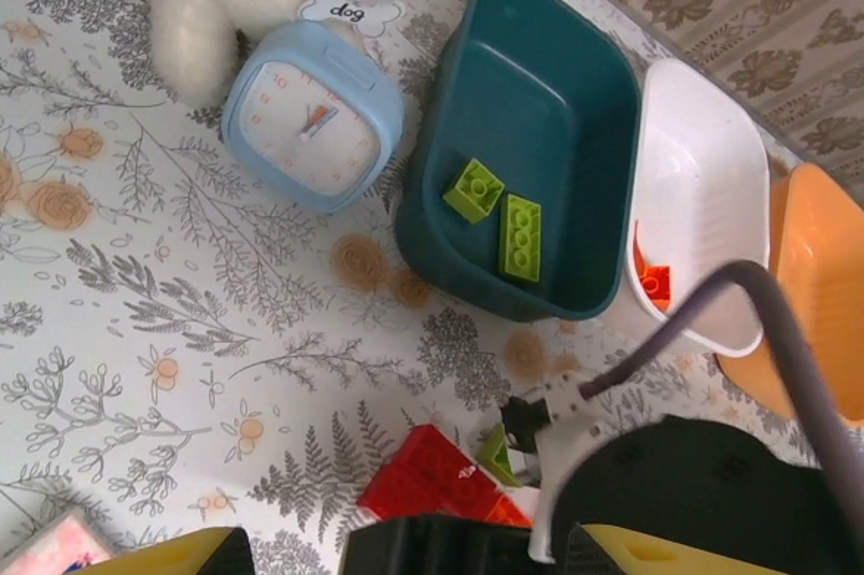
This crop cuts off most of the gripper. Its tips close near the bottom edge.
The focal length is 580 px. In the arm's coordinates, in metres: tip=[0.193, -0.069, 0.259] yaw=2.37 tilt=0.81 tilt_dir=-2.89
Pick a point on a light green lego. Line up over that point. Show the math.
Light green lego: pixel (476, 191)
Going straight down, the gripper lands at: (186, 497)
Offset right in the picture ≈ 0.184 m
Offset up in the picture ≈ 0.211 m
Picture right, in the arm's axes = (cos(yaw), sin(yaw)) = (cos(2.37), sin(2.37)) = (-0.717, 0.697)
Picture up, in the arm's axes = (-sin(yaw), cos(yaw)) = (-0.697, -0.717)
Move = offset right · picture right + offset up · picture up = 0.184 · (-0.717, 0.697) + 0.211 · (-0.697, -0.717) = (-0.279, -0.023) m
New position = tip + move = (0.193, -0.069) + (-0.279, -0.023) = (-0.086, -0.092) m
Distance to move = √((-0.279)² + (-0.023)²) = 0.280 m
Already lined up (within 0.02 m)? 0.280 ≥ 0.02, so no
